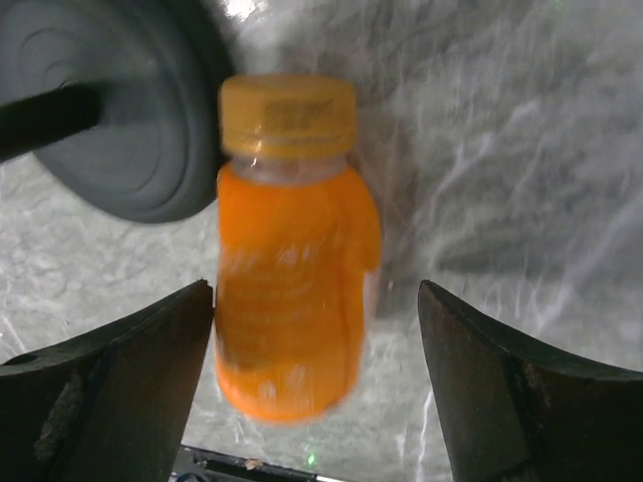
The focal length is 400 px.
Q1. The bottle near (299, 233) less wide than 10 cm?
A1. Yes.

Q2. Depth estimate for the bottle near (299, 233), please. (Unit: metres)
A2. 0.113 m.

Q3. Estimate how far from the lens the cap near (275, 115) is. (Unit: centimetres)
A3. 10.4 cm.

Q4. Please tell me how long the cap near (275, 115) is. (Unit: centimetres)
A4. 4.0 cm.

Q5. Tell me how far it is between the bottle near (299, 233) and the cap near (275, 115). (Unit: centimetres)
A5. 3.3 cm.

